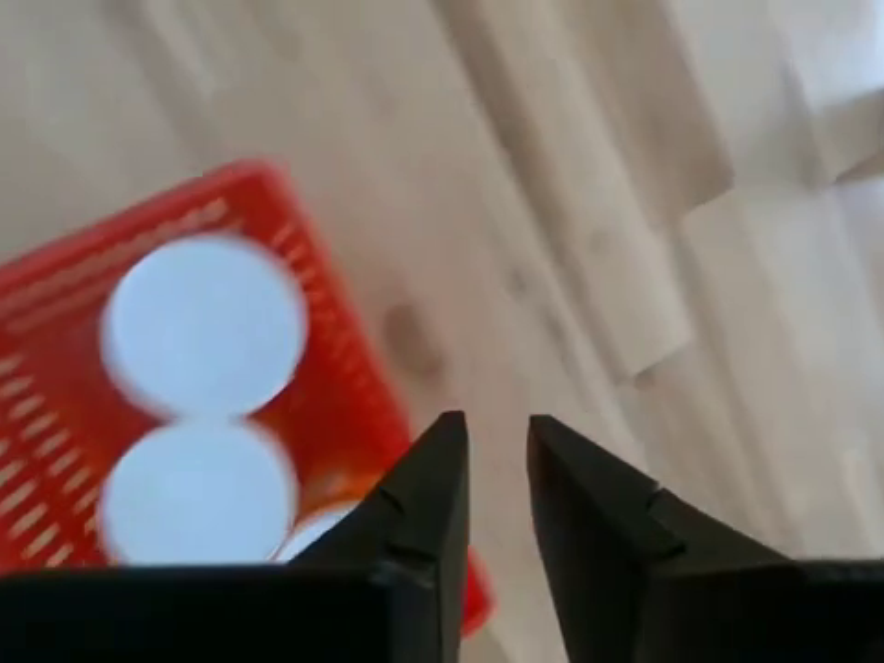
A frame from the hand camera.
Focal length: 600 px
Could the gripper sweep through the whole right half of the photo and hit the part of the basket at (10,422)?
Answer: no
In the camera's view, which direction should the gripper travel to get farther from the white cap at (207,312), right or left?
Answer: right
